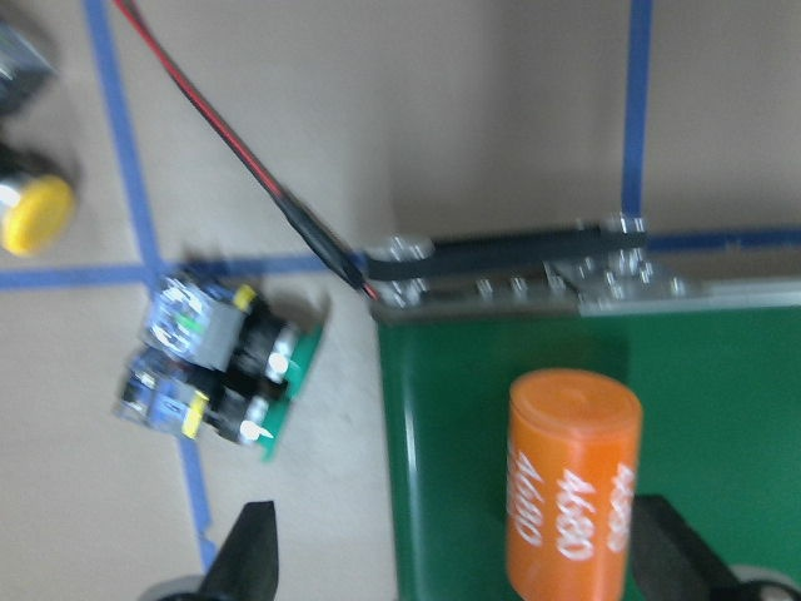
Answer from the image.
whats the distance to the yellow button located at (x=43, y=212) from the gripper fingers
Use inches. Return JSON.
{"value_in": 9.4}
